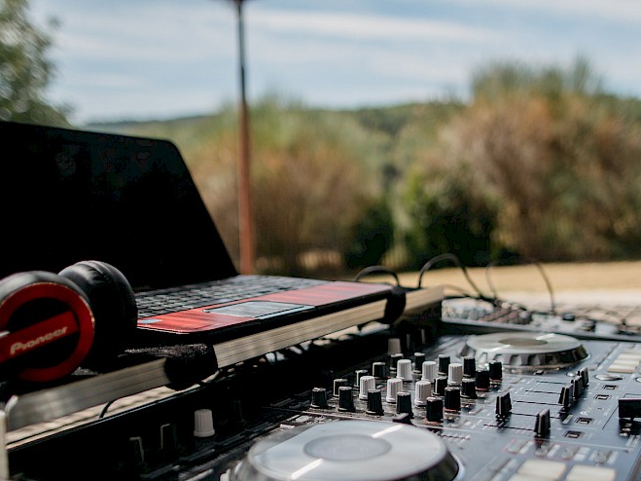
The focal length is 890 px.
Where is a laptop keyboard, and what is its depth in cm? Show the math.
Pixel: (216, 293)
Opposite edges: (136, 305), (323, 281)
Size in the image = √((323 - 136)² + (305 - 281)²) = 189 px
Real size ≈ 18.9 cm
Distance from the camera = focal length · real size / size in the image = 890 · 18.9 / 189 = 89.0 cm
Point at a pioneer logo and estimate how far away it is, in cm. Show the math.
Pixel: (37, 341)
Opposite edges: (9, 351), (68, 329)
Size in the image = √((68 - 9)² + (351 - 329)²) = 63 px
Real size ≈ 3.9 cm
Distance from the camera = focal length · real size / size in the image = 890 · 3.9 / 63 = 55.1 cm
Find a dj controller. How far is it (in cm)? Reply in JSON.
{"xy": [415, 451], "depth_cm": 55.9}
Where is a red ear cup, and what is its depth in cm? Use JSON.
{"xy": [38, 323], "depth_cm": 54.5}
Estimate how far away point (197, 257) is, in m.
1.01
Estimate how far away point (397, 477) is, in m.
0.52
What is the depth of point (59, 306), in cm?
56.0
